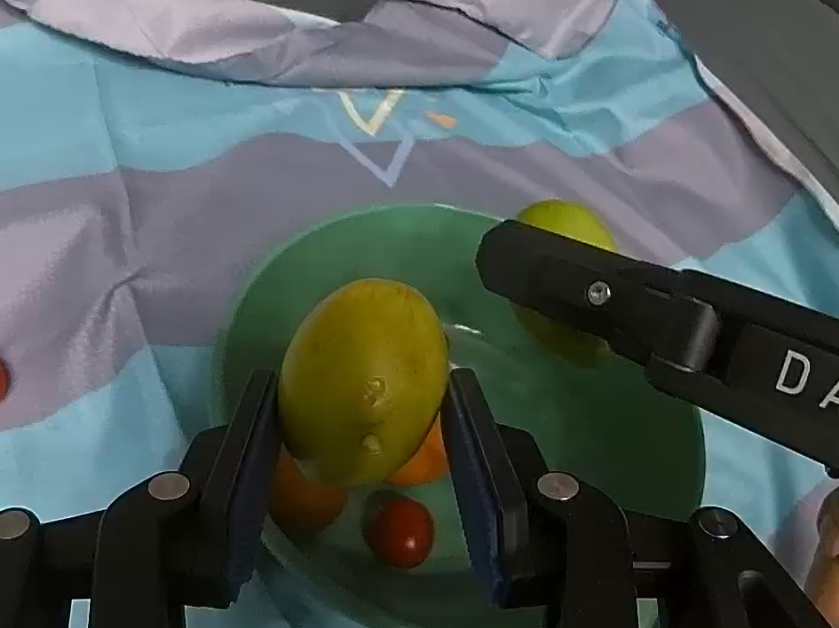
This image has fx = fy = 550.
Input: Placing a thin print of this photo face down on a lightbox and looking down through the paper, which side would the green bowl at [598, 420] appear on: left or right?
Output: left
Input: Would the green bowl at [598, 420] sit on the left once the photo is rotated through 180 degrees?
Output: yes
